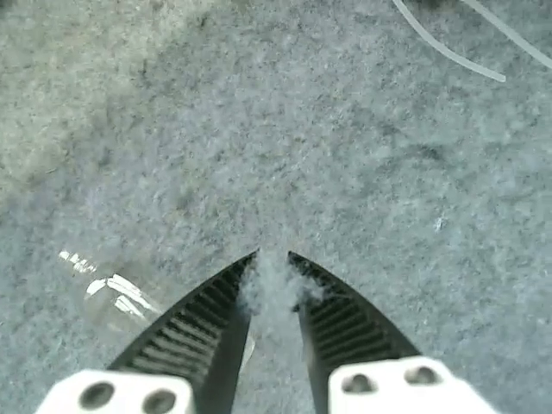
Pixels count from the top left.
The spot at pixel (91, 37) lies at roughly 8.8 inches from the camera.
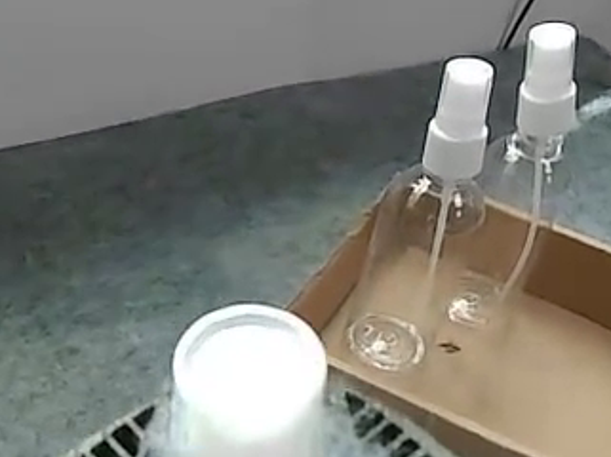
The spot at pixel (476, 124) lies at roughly 12.9 inches from the camera.
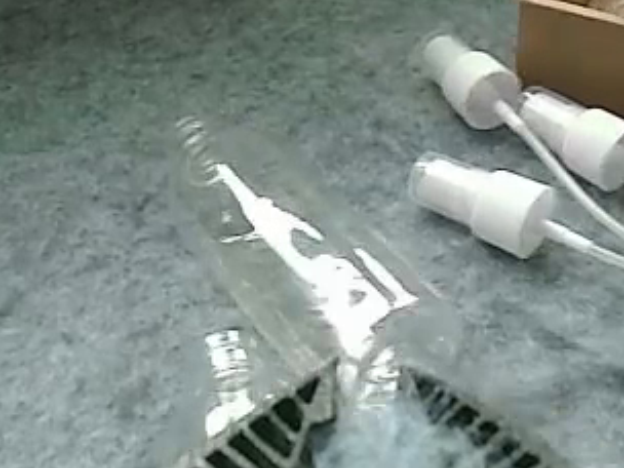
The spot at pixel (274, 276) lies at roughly 11.0 inches from the camera.
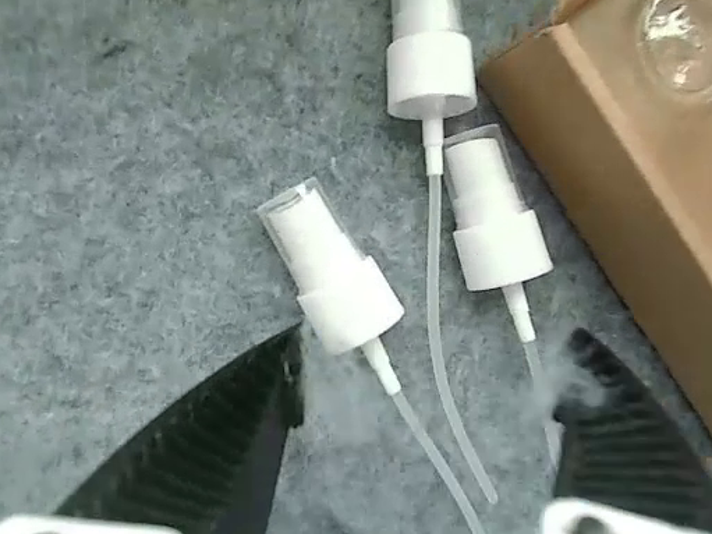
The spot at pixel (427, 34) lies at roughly 6.6 inches from the camera.
